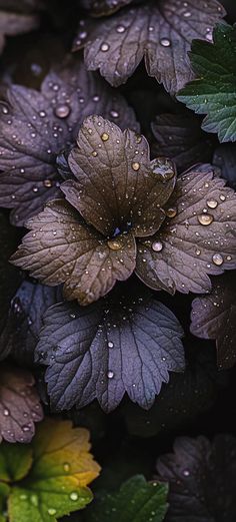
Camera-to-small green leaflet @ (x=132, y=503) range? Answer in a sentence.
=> The depth of the small green leaflet @ (x=132, y=503) is 42.1 centimeters.
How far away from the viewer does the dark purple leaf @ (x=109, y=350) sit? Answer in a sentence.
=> The photo places the dark purple leaf @ (x=109, y=350) at a depth of 39.2 centimeters.
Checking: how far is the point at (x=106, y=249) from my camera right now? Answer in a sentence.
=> The point at (x=106, y=249) appears at a camera distance of 38.9 centimeters.
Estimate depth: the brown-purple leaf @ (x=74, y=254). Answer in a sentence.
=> From the look of it, the brown-purple leaf @ (x=74, y=254) is 38.3 centimeters from the camera.
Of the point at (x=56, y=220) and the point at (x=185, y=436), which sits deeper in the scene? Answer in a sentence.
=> Ranking the point at (x=56, y=220) and the point at (x=185, y=436) by depth, the farther comes out as the point at (x=185, y=436).
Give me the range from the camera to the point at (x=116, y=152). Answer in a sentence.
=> The distance between the camera and the point at (x=116, y=152) comes out to 39.0 centimeters.
